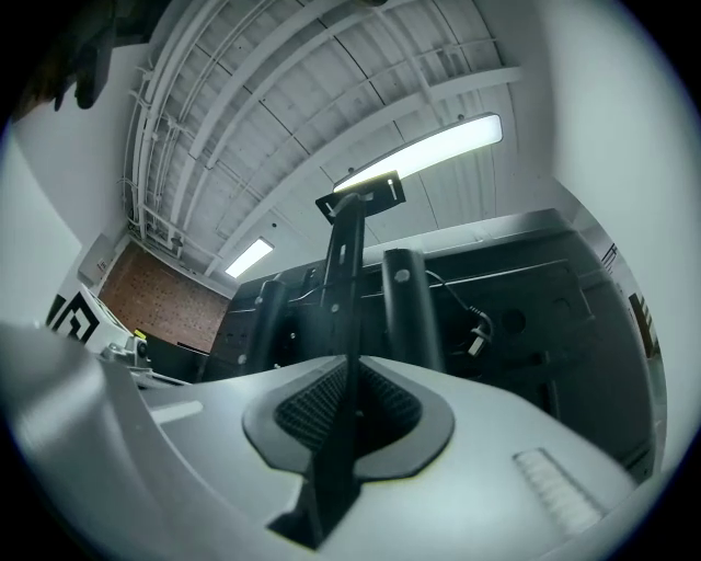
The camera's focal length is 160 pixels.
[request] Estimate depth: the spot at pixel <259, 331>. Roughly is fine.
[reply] 8 inches.
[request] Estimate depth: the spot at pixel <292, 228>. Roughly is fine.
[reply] 75 inches.
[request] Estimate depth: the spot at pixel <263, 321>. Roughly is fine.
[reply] 8 inches.
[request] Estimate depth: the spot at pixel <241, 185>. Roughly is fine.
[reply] 55 inches.
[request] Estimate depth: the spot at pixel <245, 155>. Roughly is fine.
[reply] 45 inches.
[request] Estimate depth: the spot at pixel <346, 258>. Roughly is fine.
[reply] 10 inches.
